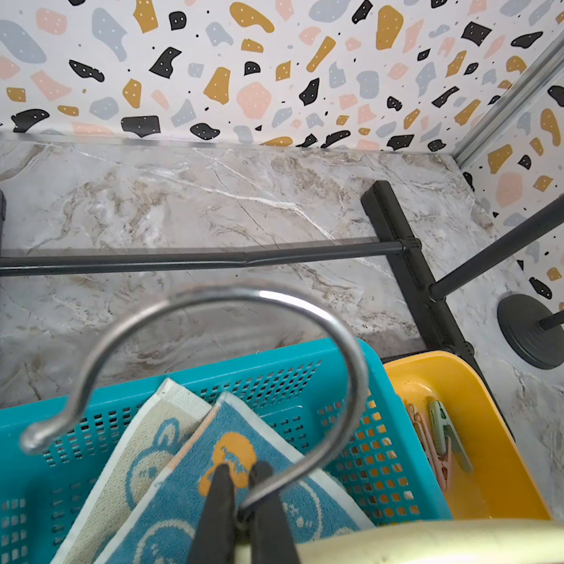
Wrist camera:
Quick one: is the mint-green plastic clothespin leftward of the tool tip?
nope
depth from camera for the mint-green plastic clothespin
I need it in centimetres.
44.2 centimetres
